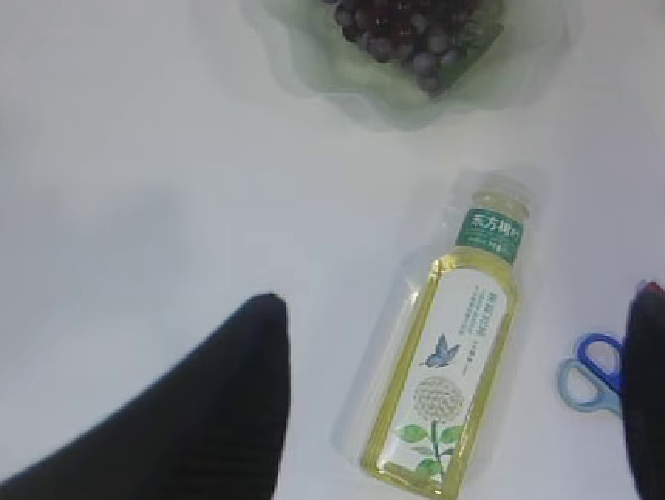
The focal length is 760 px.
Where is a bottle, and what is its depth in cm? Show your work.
Location: (430, 417)
Edges: (411, 320), (502, 350)
Size in the image = √((502 - 411)² + (350 - 320)²) = 96 px
Real size ≈ 5.7 cm
Distance from the camera = focal length × real size / size in the image = 760 × 5.7 / 96 = 45.1 cm
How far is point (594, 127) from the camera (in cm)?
58.8
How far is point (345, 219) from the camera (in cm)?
53.5
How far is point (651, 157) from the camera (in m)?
0.583
